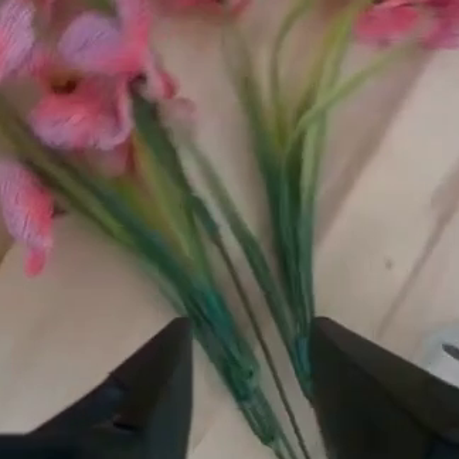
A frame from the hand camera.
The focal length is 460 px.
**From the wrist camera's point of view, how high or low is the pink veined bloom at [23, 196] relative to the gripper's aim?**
Up by 0.029 m.

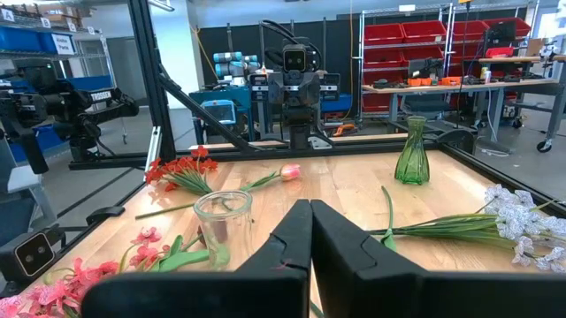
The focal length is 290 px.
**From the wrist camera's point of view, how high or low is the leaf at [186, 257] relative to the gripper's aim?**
Down by 0.197 m.

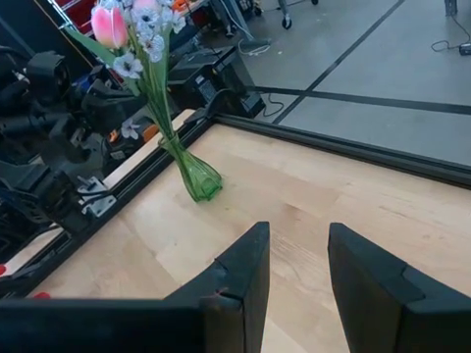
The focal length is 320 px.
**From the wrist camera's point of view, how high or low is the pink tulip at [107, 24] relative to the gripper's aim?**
Up by 0.096 m.

